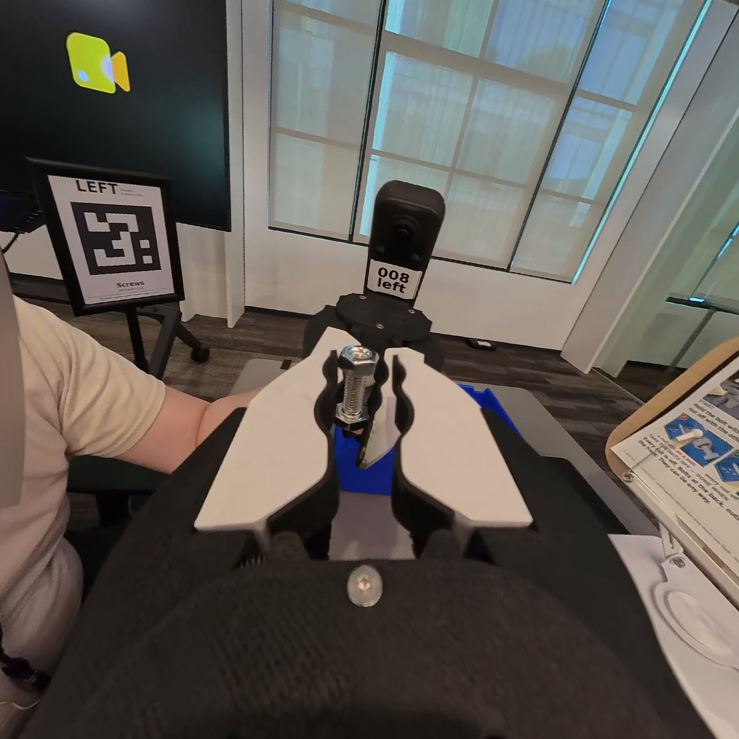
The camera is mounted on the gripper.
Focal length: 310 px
Who's farther from the camera here, the spot at pixel (384, 82) or the spot at pixel (294, 607)?

It's the spot at pixel (384, 82).

Less than 1 meter between the lens and the spot at pixel (545, 35)?

no

Need depth of the spot at pixel (556, 445) from the camera.

I'd estimate 0.67 meters.

Roughly how far is the spot at pixel (294, 607) from the spot at pixel (556, 445) in the actual scene?

Roughly 0.76 meters in a straight line.

Please determine how far apart the spot at pixel (545, 35) and the spot at pixel (445, 713) are.

About 3.53 meters apart.

What's the 3D distance the spot at pixel (673, 319) to the spot at pixel (577, 302)?

Just about 1.13 meters.

Tell me how much more distant the spot at pixel (673, 319) is than the spot at pixel (445, 713).

Just about 3.26 meters.

